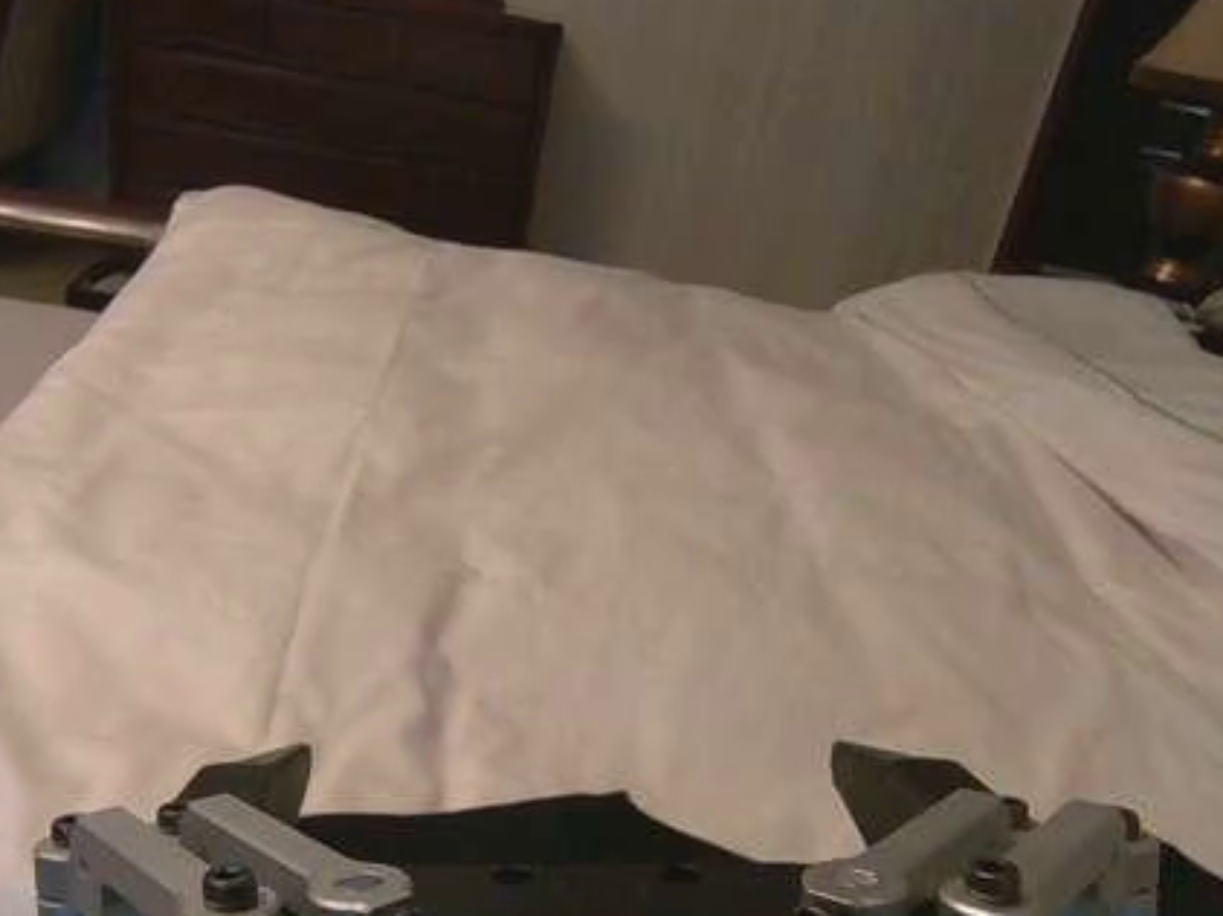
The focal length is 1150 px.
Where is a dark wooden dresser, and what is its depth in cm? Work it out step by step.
Pixel: (381, 100)
Edges: (114, 74), (543, 127)
Apparent size = sqrt((543 - 114)^2 + (127 - 74)^2) = 432 px
Physical size ≈ 112.3 cm
Depth = focal length * physical size / apparent size = 1150 * 112.3 / 432 = 298.9 cm
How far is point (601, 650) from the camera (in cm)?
75.0
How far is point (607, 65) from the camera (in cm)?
345.4
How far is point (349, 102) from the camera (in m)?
2.989
